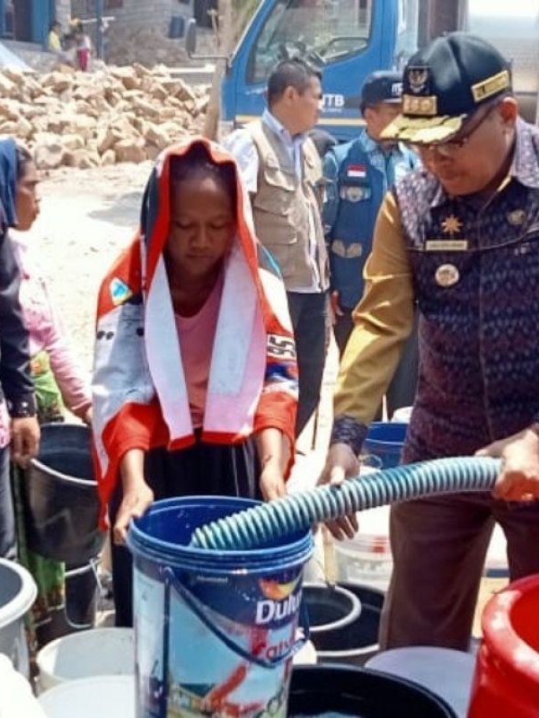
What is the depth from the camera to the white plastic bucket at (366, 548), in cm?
341.0
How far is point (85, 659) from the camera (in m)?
2.465
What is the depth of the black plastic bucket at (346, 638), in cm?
306.2
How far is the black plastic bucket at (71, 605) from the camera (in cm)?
338.1
